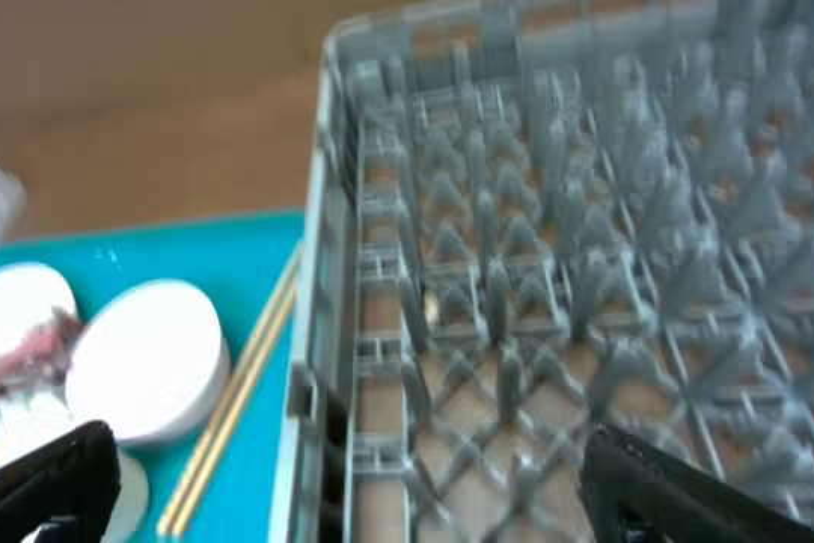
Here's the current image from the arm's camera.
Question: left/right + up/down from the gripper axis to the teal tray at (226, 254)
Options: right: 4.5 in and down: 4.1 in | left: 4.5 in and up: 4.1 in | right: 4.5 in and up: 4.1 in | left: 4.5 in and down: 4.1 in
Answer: left: 4.5 in and down: 4.1 in

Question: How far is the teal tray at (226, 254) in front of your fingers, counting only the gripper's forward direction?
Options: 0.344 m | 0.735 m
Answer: 0.344 m

